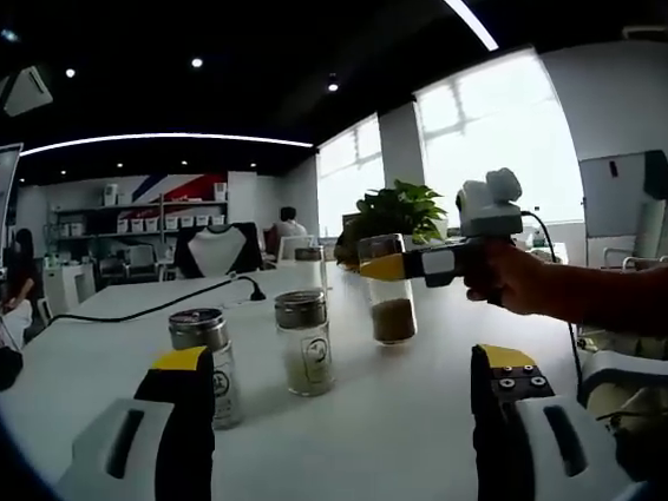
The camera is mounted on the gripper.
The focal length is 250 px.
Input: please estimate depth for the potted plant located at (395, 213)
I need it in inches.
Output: 37.9
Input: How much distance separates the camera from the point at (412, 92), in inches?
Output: 99.3
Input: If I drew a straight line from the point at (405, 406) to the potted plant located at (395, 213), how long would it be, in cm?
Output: 86.7
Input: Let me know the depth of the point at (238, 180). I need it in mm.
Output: 5015
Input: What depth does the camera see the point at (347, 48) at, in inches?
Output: 80.7
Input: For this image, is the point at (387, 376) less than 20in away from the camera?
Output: Yes.
